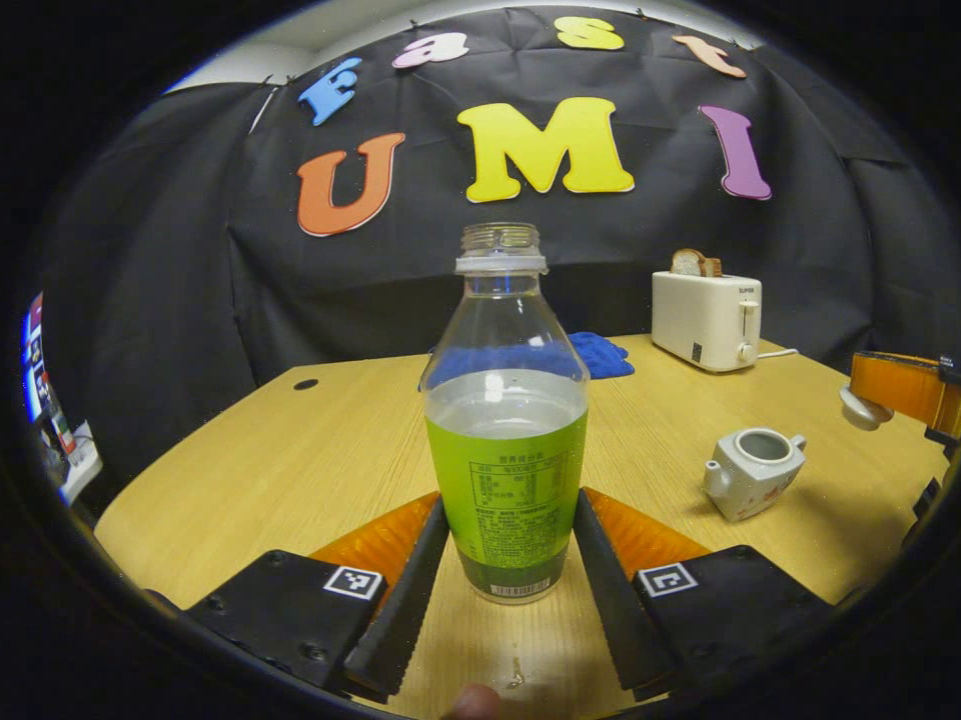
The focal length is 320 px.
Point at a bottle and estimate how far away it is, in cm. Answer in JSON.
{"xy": [505, 376], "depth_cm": 9.2}
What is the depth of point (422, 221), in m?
0.523
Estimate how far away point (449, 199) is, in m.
0.506
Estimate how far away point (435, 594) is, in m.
0.132
